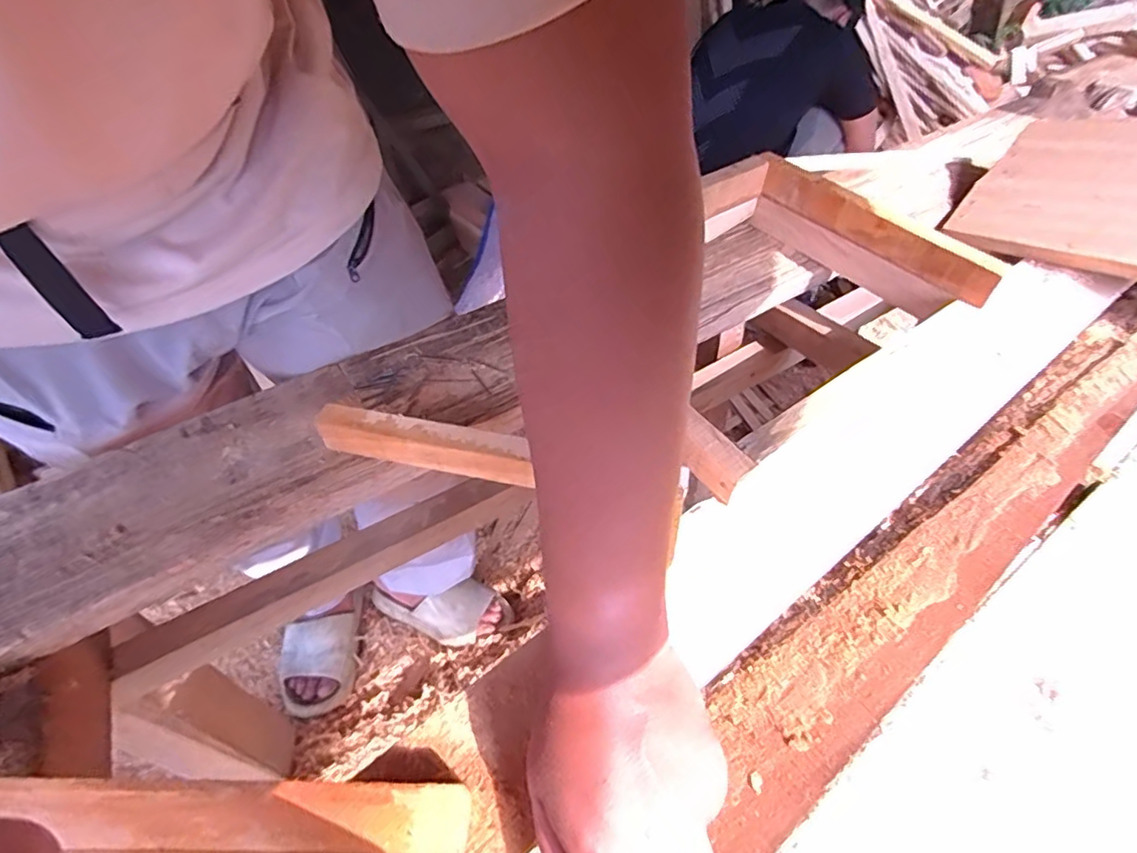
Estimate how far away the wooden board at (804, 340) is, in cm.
66.9
